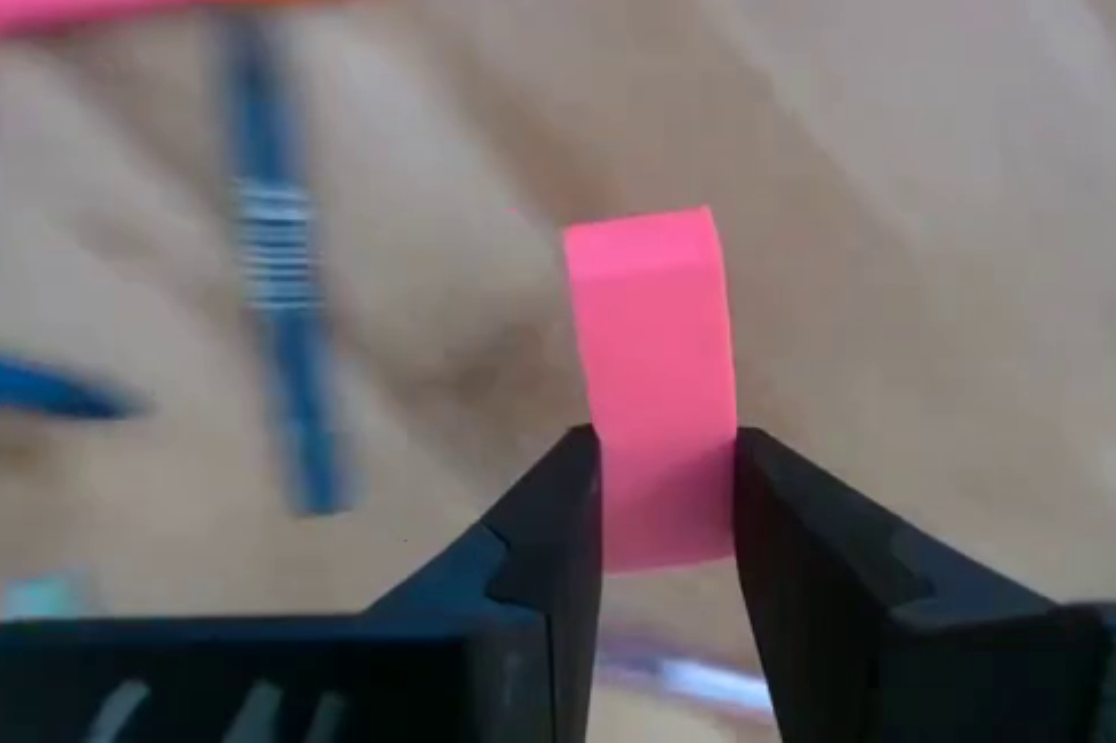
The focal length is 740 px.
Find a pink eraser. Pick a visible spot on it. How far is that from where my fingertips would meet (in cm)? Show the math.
Where the fingertips would meet: pixel (677, 459), depth ≈ 10.9 cm
Pink eraser: pixel (655, 378), depth ≈ 9.7 cm
Ahead = object depth - fingertip depth = 9.7 - 10.9 = -1.2 cm
Right of the fingertips ≈ -0.4 cm
Down from the fingertips ≈ -1.3 cm
Total distance = √(ahead² + right² + down²) = √((-1.2)² + (-0.4)² + (-1.3)²) = 1.8 cm
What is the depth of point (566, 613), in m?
0.064
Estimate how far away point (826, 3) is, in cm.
12.1
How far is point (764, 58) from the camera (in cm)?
12.4
